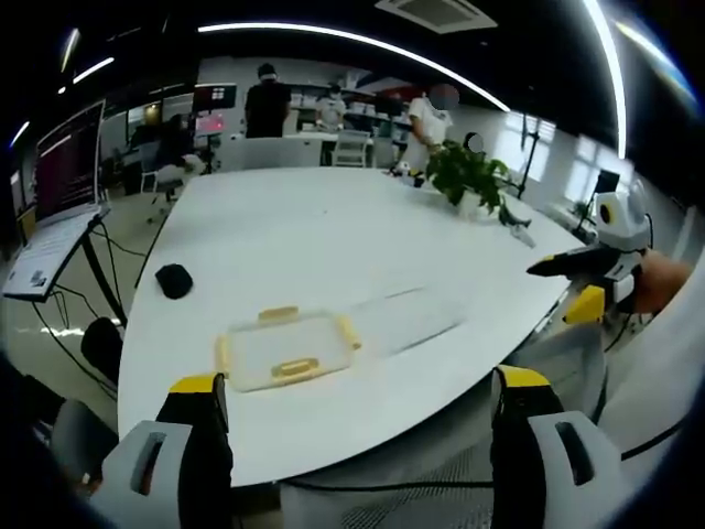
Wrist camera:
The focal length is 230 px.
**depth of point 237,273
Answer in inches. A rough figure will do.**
16 inches.

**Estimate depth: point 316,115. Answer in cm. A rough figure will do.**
387 centimetres.

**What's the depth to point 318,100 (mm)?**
3978 millimetres.

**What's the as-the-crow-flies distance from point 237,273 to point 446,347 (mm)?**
398 millimetres.

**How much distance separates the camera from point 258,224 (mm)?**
570 millimetres.

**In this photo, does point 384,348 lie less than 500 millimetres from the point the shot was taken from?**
Yes.

